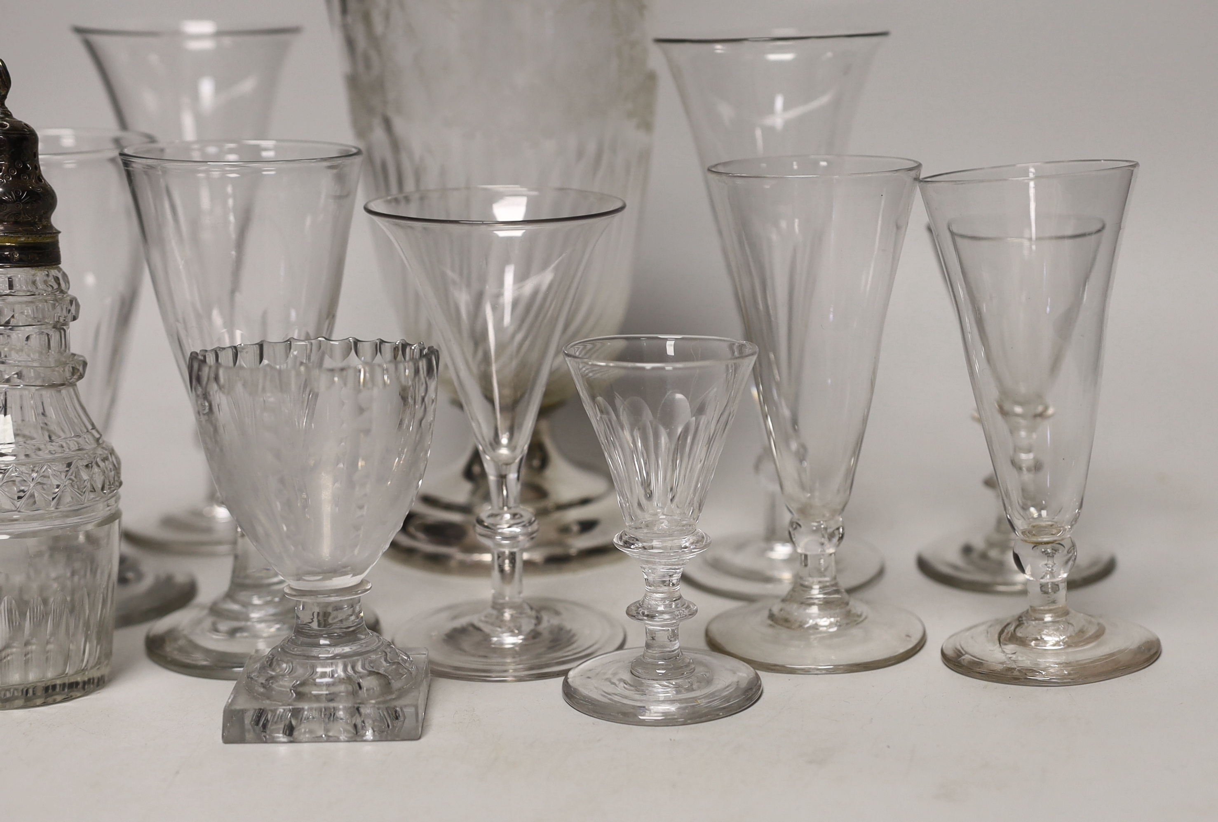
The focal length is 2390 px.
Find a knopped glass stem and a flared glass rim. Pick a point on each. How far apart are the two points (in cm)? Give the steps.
Knopped glass stem: at (507, 554), depth ≈ 64.0 cm
Flared glass rim: at (591, 214), depth ≈ 60.2 cm
Offset across the image ≈ 9.1 cm
Depth offset = 64.0 - 60.2 = 3.8 cm
Total distance = √(offset across the image² + depth offset²) = √(9.1² + 3.8²) = 9.9 cm
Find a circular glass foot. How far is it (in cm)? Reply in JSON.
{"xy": [222, 637], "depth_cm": 64.4}
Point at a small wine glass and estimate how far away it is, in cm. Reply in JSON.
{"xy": [1038, 393], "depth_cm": 60.6}
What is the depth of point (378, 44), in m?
0.694
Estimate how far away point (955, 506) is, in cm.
76.2
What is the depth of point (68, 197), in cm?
67.1
